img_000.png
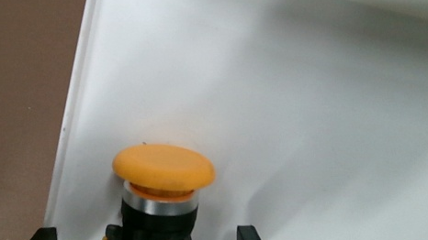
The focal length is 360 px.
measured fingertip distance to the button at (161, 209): 36 mm.
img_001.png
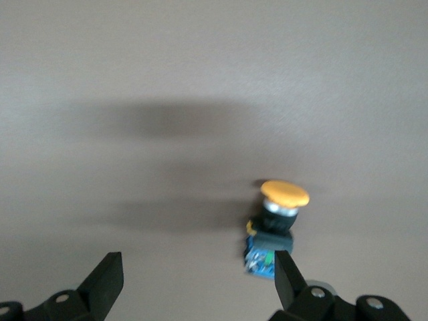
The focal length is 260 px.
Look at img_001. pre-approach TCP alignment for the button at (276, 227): Right 60 mm and up 1 mm.
